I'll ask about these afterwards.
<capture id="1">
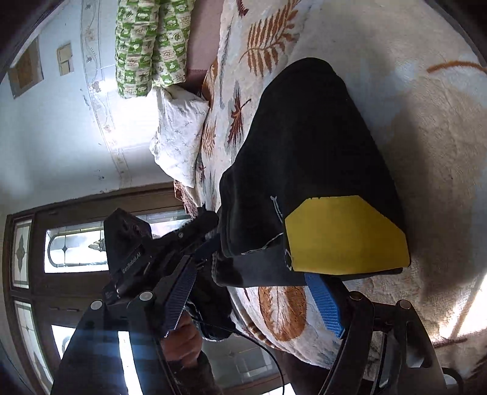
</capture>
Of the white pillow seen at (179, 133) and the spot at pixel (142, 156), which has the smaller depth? The white pillow seen at (179, 133)
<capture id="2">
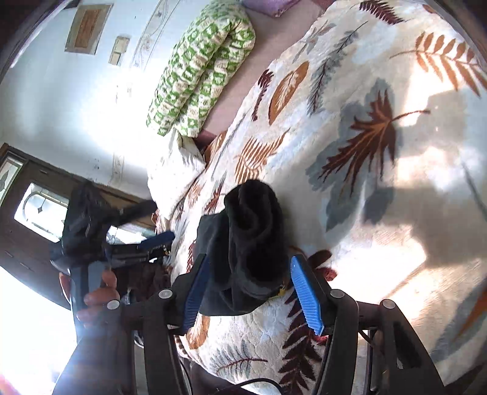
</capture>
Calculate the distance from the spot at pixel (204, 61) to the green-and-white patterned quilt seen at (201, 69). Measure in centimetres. About 2.9 centimetres
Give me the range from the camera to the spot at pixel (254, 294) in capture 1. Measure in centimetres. About 28.7 centimetres
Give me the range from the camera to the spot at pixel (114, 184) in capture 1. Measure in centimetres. About 116.3 centimetres
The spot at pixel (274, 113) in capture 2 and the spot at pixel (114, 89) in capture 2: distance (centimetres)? About 99.4 centimetres
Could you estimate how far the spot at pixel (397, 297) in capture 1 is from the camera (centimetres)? About 7.4 centimetres
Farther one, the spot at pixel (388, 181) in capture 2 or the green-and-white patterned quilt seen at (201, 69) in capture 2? The green-and-white patterned quilt seen at (201, 69) in capture 2
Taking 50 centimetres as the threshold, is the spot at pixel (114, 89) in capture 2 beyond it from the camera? Yes
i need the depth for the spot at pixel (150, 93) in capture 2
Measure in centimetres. About 75.6 centimetres
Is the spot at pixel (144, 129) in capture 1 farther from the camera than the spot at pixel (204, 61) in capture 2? Yes
